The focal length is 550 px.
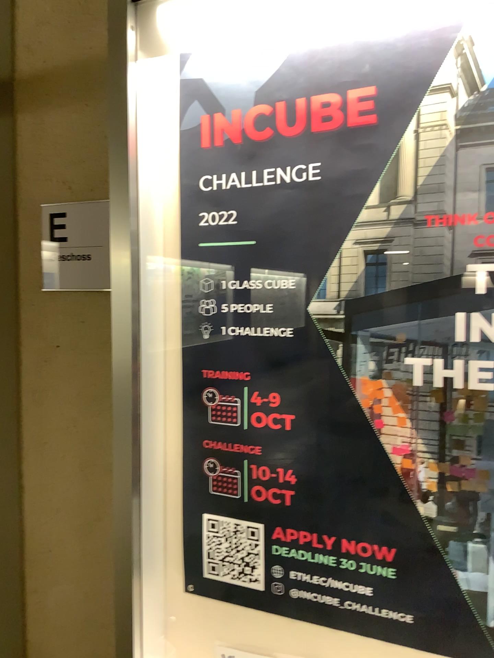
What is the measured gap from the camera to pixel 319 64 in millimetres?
1022

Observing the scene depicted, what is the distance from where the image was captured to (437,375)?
0.97 meters

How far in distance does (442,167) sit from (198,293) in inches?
20.9

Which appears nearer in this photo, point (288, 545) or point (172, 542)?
point (288, 545)

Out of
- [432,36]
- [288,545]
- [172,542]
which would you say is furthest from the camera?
[172,542]

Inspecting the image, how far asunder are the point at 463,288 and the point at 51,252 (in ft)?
3.14

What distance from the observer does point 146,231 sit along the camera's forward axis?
46.0 inches

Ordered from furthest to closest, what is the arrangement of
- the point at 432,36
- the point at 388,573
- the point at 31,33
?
1. the point at 31,33
2. the point at 388,573
3. the point at 432,36

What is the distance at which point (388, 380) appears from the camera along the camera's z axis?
3.30ft

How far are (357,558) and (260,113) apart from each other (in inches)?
34.7

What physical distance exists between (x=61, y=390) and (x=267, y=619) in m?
0.71

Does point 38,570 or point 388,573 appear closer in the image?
point 388,573

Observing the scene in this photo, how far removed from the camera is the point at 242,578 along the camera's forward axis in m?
1.14

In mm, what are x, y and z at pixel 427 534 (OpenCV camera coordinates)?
(326, 384, 991)

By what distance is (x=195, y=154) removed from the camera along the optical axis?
1151mm

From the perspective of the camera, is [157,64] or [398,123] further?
[157,64]

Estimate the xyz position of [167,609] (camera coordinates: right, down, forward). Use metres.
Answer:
(-0.18, 0.65, 1.23)

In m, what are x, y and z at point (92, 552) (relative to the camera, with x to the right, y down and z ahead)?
(-0.38, 0.57, 1.35)

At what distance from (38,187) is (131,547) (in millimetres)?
884

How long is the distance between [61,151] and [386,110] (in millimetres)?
784

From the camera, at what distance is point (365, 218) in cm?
100

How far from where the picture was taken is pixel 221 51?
1.07m

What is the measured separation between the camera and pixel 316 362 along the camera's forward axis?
1.07 metres
